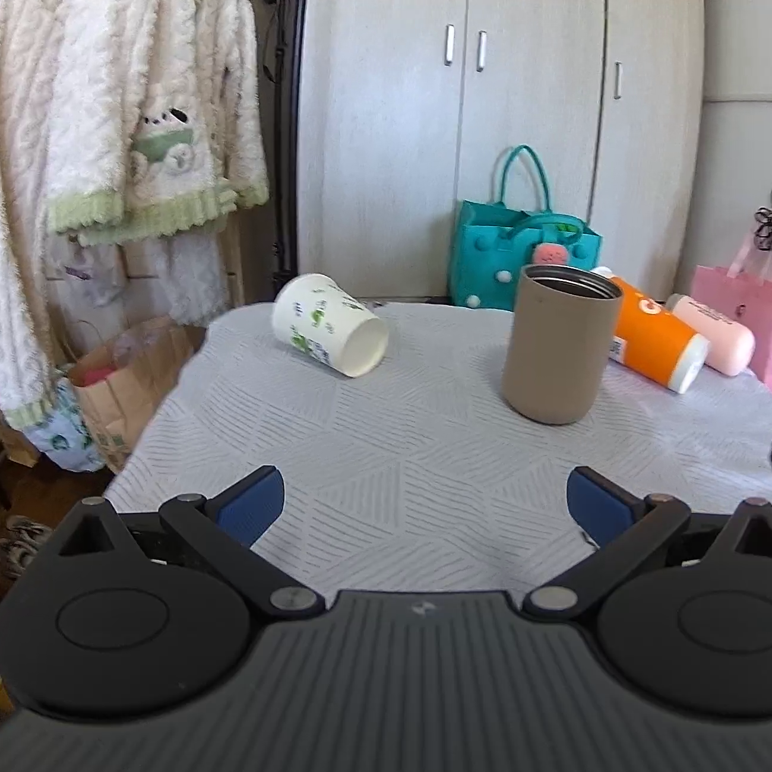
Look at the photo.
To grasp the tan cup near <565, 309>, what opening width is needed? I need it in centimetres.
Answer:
My estimate is 7.1 cm.
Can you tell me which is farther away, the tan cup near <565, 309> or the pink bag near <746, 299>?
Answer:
the pink bag
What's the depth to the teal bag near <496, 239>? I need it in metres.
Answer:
The teal bag near <496, 239> sits about 0.811 m away.
